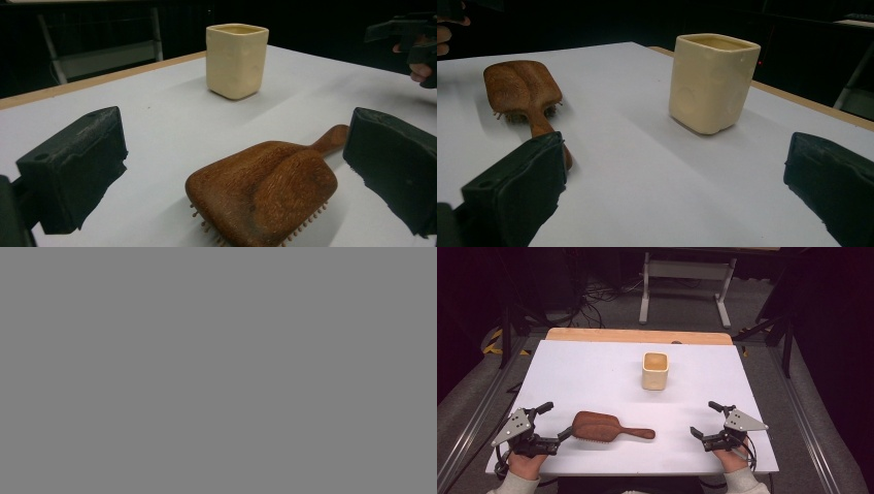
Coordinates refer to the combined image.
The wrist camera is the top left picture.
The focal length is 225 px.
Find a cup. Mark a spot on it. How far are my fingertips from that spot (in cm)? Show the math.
Where the fingertips would meet: at (238, 127), depth ≈ 11.2 cm
Cup: at (237, 61), depth ≈ 33.9 cm
Ahead = object depth - fingertip depth = 33.9 - 11.2 = 22.7 cm
Right of the fingertips ≈ 1.9 cm
Down from the fingertips ≈ -9.7 cm
Distance = √(ahead² + right² + down²) = √(22.7² + 1.9² + (-9.7)²) = 24.8 cm
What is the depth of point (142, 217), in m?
0.19
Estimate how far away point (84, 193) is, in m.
0.07
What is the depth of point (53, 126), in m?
0.30
